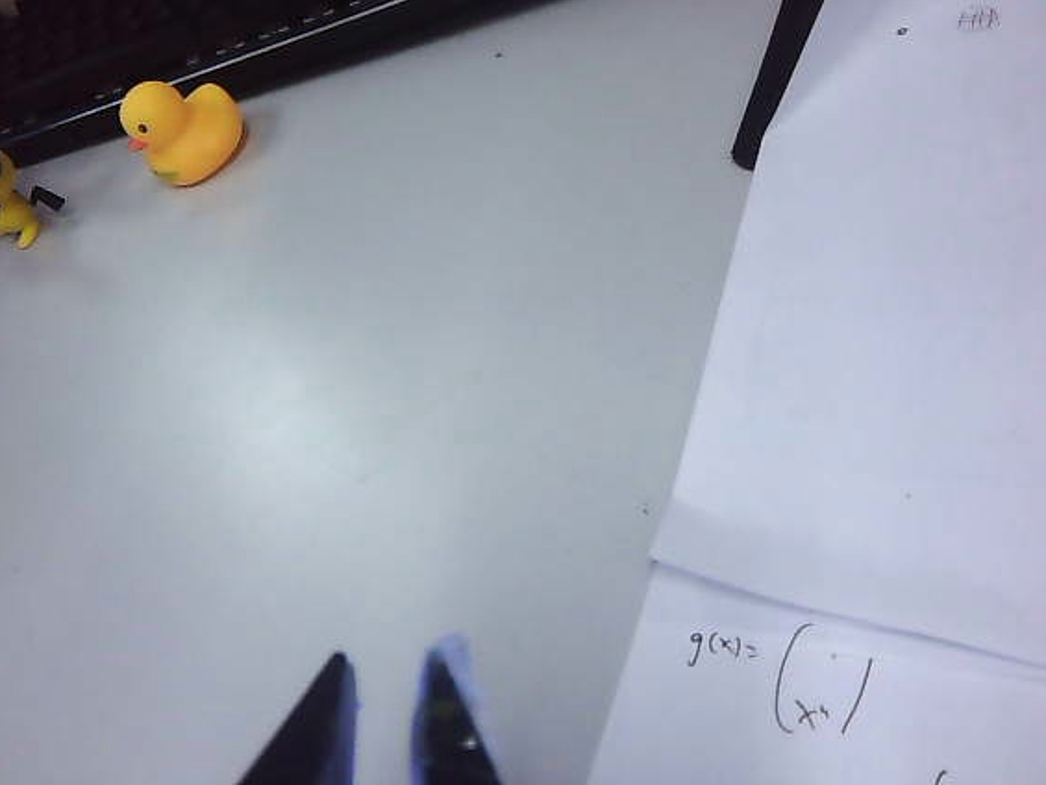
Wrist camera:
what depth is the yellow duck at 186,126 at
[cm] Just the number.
36.2
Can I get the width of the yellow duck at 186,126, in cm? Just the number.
4.5
